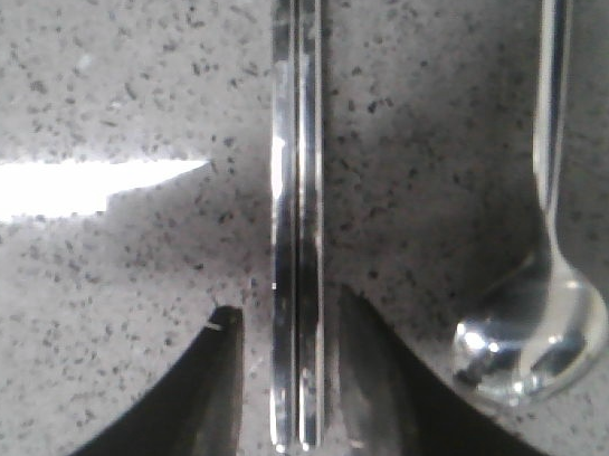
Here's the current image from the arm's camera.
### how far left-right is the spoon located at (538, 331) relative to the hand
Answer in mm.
right: 60

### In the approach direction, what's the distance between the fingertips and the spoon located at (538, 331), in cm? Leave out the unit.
2.1

